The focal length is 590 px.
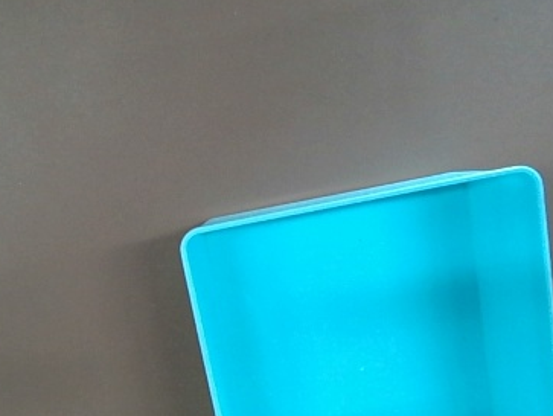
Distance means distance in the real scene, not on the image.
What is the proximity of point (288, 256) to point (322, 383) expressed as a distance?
118 millimetres

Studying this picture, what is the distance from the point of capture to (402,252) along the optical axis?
51.0cm

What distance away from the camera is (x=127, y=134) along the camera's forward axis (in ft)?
1.568

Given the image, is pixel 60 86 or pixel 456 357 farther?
pixel 456 357

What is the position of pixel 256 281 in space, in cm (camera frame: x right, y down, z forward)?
(-1.8, 6.3, 50.3)

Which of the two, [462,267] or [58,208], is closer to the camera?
[58,208]

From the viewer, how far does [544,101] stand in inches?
19.89

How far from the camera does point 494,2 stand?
0.493 m

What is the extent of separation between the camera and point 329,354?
1.693 ft

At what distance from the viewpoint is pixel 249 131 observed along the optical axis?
19.16 inches

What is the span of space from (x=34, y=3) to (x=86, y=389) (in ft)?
1.079

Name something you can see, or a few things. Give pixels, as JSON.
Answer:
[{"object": "turquoise bin", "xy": [220, 378]}]

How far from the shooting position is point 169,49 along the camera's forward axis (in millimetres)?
473

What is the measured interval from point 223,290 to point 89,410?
16.4 cm

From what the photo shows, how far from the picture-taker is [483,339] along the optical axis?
52.5cm

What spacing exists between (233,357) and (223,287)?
0.208ft

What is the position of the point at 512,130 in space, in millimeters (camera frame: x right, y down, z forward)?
(188, -62, 506)
